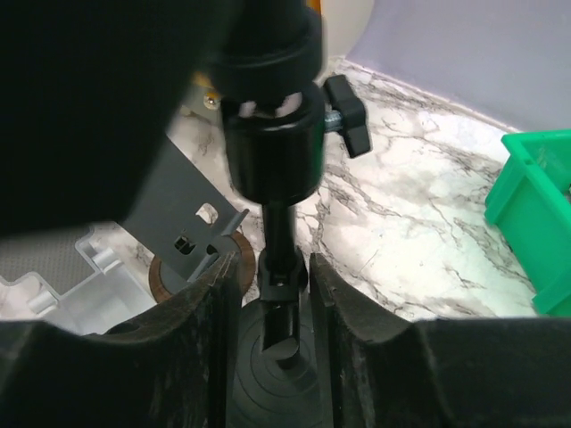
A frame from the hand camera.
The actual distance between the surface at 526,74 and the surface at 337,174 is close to 10in.
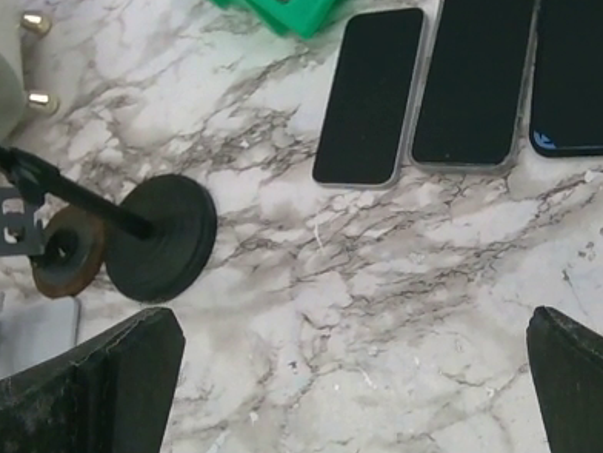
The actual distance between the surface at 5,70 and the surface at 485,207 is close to 19in.
